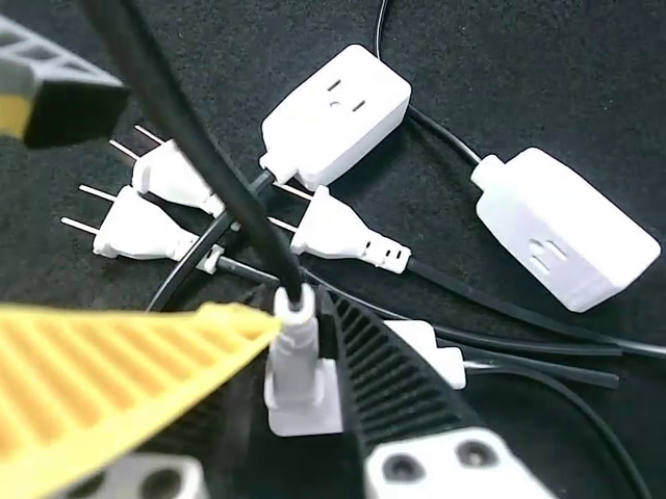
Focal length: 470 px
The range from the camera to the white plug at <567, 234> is 0.137 m.
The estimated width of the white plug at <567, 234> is 0.031 m.
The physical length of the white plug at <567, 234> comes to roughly 0.056 m.
